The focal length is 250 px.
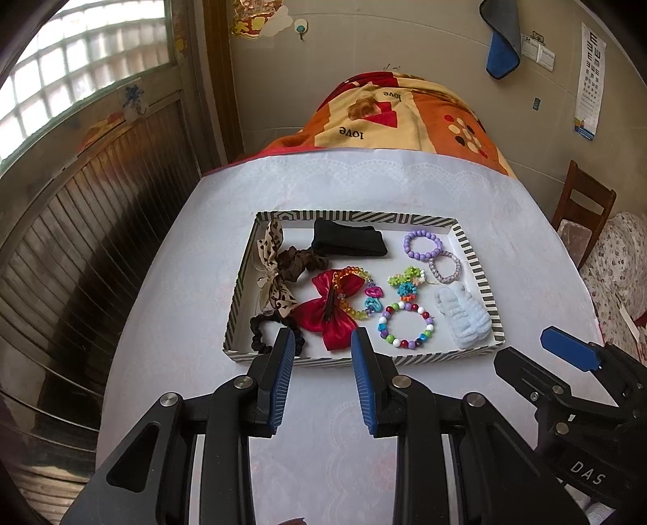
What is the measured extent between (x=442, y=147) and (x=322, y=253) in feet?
1.253

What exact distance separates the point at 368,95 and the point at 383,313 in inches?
22.28

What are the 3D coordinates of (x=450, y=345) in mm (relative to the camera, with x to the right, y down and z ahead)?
(159, 93, 271)

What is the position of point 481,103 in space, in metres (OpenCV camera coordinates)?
(0.502, -0.533, 0.536)

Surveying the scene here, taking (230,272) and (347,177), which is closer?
(230,272)

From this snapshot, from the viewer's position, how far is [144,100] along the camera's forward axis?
0.313 metres

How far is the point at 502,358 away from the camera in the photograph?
0.108 meters

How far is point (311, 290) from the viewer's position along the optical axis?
0.323m

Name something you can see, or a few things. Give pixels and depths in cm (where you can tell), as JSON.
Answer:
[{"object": "red satin bow", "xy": [330, 315], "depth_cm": 28.0}, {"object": "pale blue fluffy band", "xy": [463, 317]}, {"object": "shallow striped tray", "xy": [477, 270], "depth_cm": 31.1}, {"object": "purple bead bracelet", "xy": [423, 244]}, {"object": "multicoloured bead bracelet", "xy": [404, 325]}, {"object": "spotted ribbon bow", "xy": [273, 266], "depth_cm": 32.1}]

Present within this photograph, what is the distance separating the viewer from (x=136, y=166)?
0.368m

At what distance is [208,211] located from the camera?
1.380 feet

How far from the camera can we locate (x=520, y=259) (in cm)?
36.6

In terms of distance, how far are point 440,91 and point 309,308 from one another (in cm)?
70.1

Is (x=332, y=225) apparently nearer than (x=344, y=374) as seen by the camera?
No

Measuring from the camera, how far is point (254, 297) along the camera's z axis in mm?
311

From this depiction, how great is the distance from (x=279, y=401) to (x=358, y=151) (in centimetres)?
47.7

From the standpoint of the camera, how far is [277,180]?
438 millimetres

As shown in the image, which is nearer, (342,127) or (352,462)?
(352,462)
